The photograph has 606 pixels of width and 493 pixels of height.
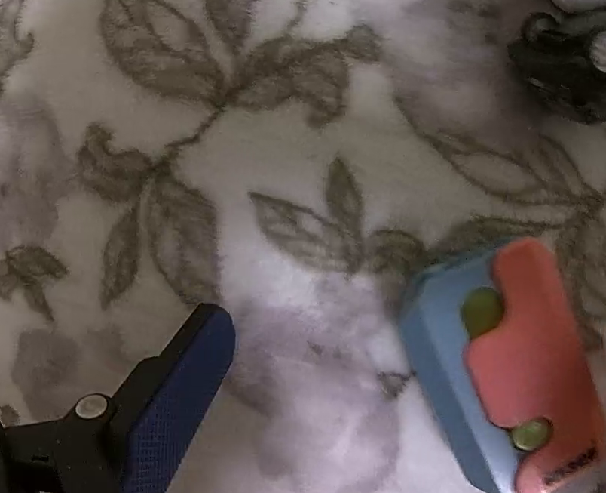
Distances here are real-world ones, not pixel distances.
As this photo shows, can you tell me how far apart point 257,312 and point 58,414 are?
0.084 metres

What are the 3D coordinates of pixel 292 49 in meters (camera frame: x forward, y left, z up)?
(0.122, 0.005, 0.055)

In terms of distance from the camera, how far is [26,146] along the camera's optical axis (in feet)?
0.432

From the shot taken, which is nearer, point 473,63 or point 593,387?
point 593,387

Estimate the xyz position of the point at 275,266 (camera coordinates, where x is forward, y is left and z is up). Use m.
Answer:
(0.125, 0.007, -0.005)

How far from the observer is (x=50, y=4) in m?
0.130

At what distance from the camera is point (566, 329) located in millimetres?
93

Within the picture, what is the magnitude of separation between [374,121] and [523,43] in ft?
0.157

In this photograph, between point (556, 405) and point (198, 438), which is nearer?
point (556, 405)

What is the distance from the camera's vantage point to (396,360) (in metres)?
0.123

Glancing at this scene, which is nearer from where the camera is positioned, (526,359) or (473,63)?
(526,359)

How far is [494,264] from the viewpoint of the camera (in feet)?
0.313

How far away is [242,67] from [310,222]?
48 mm

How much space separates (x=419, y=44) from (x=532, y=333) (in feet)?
0.276

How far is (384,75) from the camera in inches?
4.74

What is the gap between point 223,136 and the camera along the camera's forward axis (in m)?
0.125

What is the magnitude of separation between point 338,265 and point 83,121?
0.293 ft

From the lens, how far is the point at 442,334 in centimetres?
9.8

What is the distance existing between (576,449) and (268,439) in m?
0.084

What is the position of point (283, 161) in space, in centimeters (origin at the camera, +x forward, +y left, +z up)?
(12.4, 0.5, 2.3)

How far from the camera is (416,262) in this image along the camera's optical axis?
122 mm
